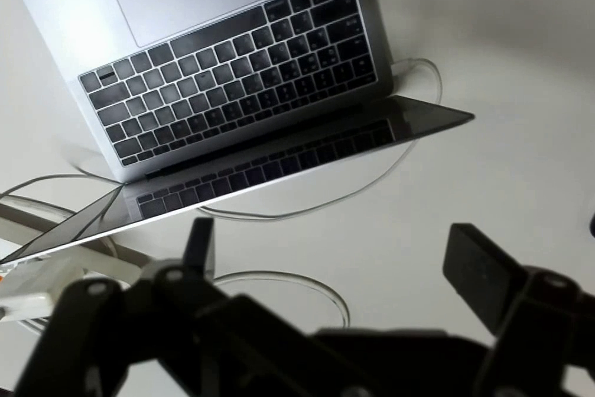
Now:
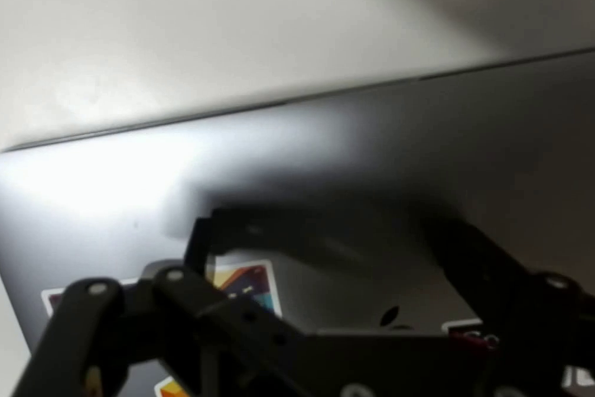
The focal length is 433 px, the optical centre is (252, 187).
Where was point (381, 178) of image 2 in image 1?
out of view
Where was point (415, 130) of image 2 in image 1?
out of view
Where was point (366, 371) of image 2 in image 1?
on the gripper
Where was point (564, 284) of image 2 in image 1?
on the gripper
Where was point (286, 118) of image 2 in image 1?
out of view
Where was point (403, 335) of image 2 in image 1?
on the gripper
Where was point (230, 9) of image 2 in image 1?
out of view
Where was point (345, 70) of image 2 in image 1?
out of view
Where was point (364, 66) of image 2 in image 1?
out of view
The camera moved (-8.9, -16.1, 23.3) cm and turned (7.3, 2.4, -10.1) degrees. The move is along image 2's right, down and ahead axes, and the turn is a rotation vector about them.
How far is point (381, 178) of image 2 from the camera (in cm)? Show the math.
Match in image 1: out of view, so can't triangulate
Estimated depth ~ 17.5 cm
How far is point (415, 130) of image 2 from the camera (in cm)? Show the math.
Match in image 1: out of view, so can't triangulate
Estimated depth ~ 17.0 cm
